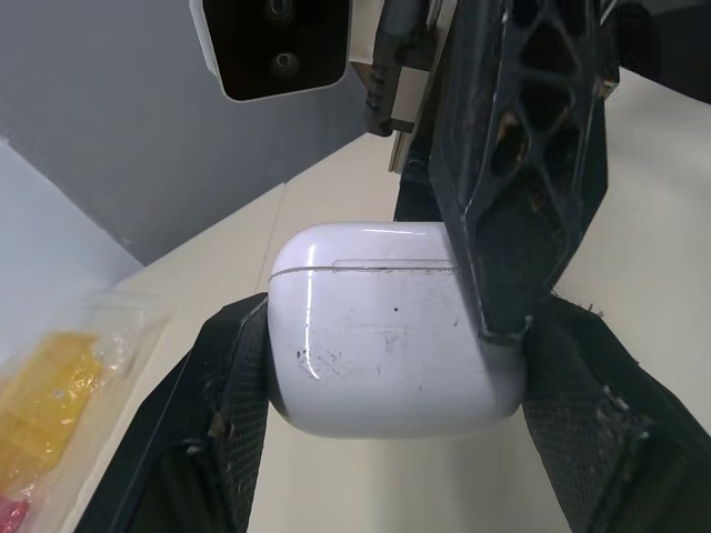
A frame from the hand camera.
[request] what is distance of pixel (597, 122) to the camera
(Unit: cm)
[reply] 6.5 centimetres
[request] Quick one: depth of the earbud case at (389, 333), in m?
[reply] 0.078 metres
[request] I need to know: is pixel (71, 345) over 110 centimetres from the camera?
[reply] No
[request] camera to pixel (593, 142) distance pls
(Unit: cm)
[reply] 6.4 centimetres
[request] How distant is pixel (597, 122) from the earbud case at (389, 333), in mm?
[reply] 47 millimetres
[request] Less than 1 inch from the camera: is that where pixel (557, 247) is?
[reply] No
